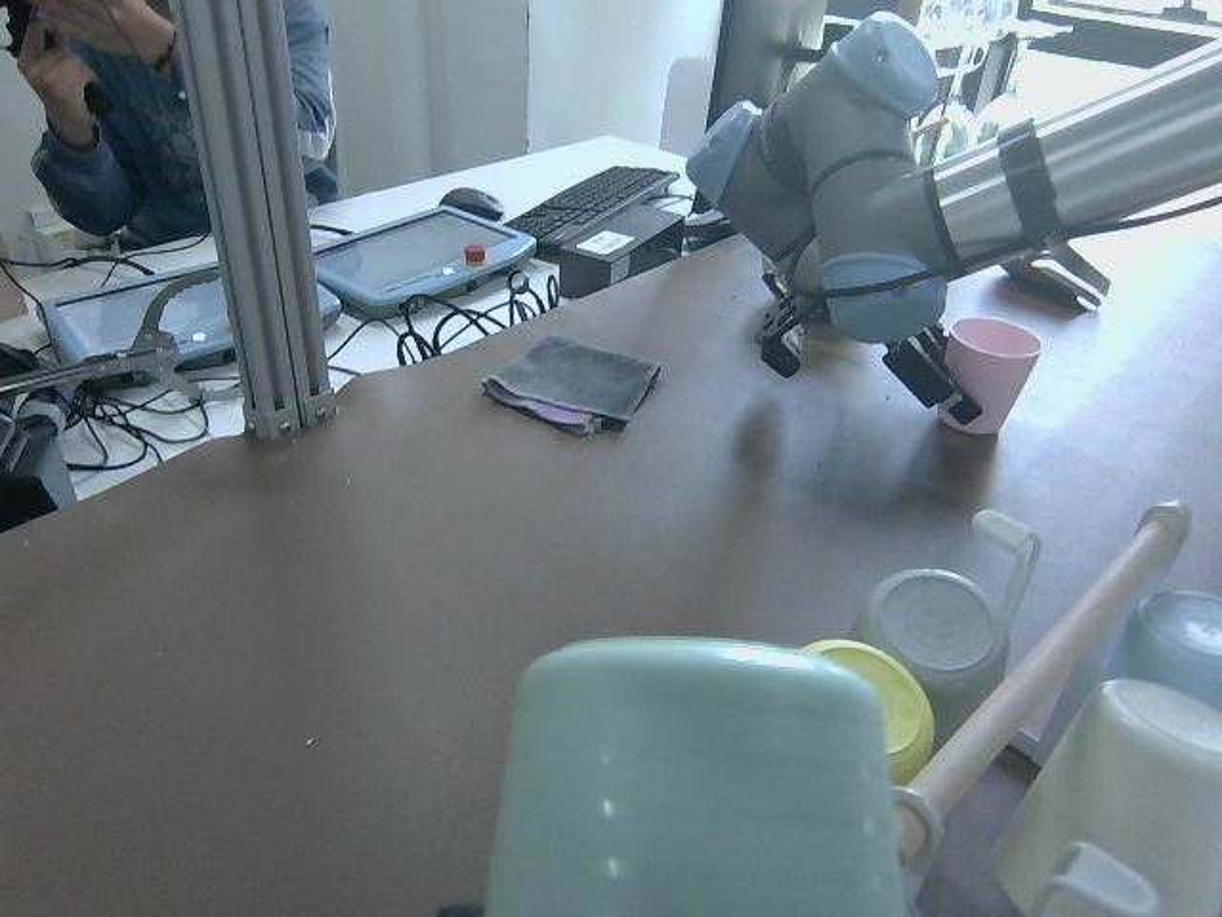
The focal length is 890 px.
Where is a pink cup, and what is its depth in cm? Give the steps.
Pixel: (990, 352)
Edge pixels: (948, 364), (1020, 388)
Span in the image = sqrt((1020 - 948)^2 + (388 - 364)^2) = 76 px
Real span: about 6.3 cm
Depth = focal length * real span / span in the image = 890 * 6.3 / 76 = 73.8 cm
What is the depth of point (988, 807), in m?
0.471
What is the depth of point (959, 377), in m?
0.773
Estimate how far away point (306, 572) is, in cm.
59.3
